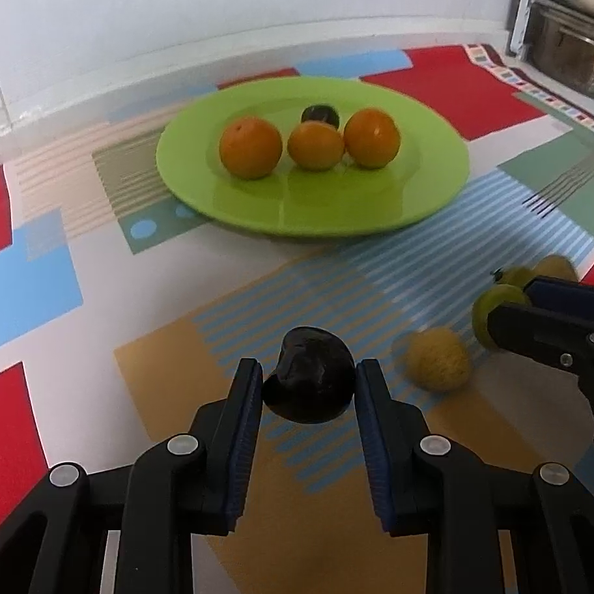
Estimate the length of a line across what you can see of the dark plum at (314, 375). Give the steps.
Physical size: about 2.9 cm
Opposite edges: (294, 422), (332, 334)
Size in the image = sqrt((332 - 294)^2 + (422 - 334)^2) = 96 px
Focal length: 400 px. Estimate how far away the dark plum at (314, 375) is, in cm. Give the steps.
Distance from the camera = focal length * physical size / size in the image = 400 * 2.9 / 96 = 12.1 cm
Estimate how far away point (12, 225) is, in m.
0.23
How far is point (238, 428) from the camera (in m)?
0.09
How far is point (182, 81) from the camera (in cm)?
32.1
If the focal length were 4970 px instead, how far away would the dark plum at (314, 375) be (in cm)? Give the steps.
Distance from the camera = focal length * physical size / size in the image = 4970 * 2.9 / 96 = 150.1 cm
